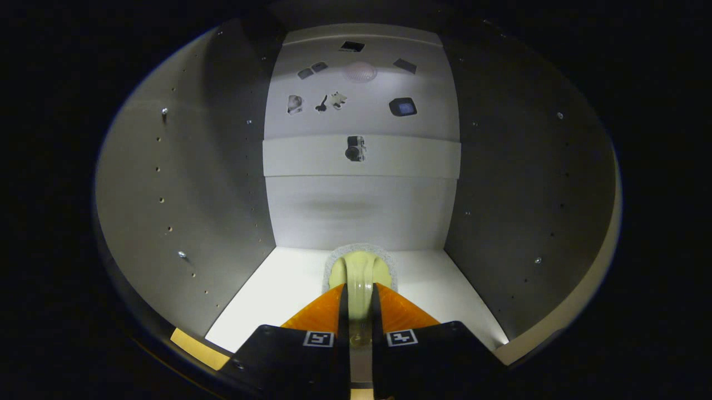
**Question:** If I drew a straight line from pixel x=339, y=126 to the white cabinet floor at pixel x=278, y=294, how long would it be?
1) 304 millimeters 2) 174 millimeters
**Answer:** 1

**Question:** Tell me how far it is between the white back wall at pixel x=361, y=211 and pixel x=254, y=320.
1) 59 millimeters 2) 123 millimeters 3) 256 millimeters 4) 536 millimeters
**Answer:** 3

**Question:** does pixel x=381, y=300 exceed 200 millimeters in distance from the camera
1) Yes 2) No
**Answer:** 2

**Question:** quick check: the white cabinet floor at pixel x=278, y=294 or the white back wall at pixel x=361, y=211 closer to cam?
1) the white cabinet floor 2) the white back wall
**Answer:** 1

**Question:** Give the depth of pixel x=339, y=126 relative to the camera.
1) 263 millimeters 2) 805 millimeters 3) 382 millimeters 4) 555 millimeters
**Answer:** 1

